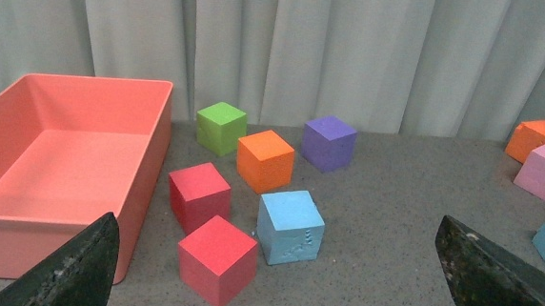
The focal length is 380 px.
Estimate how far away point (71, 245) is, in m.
0.08
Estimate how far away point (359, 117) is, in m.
0.71
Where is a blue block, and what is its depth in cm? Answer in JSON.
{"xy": [290, 221], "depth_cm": 42.2}
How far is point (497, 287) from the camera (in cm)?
7.8
